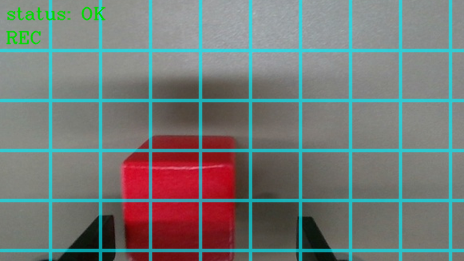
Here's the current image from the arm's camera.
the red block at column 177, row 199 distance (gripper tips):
4.0cm
